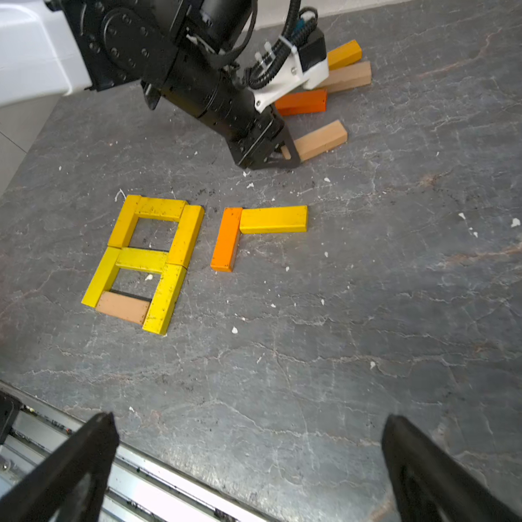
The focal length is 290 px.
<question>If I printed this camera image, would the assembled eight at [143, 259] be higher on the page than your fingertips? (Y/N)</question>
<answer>Y</answer>
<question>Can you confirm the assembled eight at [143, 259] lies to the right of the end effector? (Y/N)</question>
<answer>N</answer>
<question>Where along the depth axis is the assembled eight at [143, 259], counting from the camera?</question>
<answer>0.429m</answer>
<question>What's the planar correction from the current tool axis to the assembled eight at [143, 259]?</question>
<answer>left by 0.164m; down by 0.102m</answer>
